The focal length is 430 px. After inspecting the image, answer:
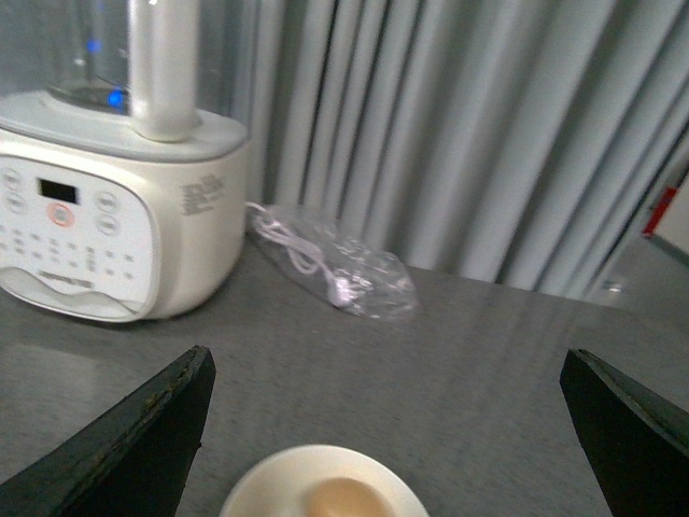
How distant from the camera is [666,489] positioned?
72 millimetres

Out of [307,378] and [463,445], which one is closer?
[463,445]

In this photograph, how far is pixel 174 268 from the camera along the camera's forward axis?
0.367 meters

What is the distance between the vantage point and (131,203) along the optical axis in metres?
0.320

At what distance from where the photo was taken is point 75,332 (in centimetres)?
38.4

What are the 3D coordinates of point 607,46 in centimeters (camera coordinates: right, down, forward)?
(31.9, -26.4, 51.6)

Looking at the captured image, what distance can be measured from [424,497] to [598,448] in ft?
0.852

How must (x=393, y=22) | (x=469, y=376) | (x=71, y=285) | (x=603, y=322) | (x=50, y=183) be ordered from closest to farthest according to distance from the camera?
1. (x=50, y=183)
2. (x=71, y=285)
3. (x=469, y=376)
4. (x=393, y=22)
5. (x=603, y=322)

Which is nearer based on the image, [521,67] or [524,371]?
[524,371]

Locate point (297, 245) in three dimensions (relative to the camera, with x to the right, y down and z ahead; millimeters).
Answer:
(-65, -26, 583)

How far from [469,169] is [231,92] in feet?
1.098

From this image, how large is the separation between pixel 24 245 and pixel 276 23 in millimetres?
354

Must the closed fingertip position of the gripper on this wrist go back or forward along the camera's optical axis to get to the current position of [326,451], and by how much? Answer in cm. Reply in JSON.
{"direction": "forward", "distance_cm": 17.0}

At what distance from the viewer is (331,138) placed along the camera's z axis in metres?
0.566

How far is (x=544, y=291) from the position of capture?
0.702 meters

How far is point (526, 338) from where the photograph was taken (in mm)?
550

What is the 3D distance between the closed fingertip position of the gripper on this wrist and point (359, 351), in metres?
0.357

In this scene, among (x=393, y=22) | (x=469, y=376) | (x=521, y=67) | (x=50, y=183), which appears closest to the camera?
(x=50, y=183)

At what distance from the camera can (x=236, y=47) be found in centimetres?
52.9

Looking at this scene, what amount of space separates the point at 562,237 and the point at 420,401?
406 millimetres

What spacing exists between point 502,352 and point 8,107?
0.539 m

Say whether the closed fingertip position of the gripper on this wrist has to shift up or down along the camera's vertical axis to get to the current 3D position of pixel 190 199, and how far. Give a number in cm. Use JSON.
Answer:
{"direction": "up", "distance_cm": 7.5}

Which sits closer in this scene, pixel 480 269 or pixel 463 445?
pixel 463 445

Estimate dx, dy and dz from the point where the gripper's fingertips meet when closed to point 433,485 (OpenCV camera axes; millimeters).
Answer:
(59, 145, 221)

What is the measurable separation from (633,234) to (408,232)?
33.6 cm

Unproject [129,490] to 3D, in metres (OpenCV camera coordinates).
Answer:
(-0.035, 0.037, 0.070)

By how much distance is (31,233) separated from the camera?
33.7 cm
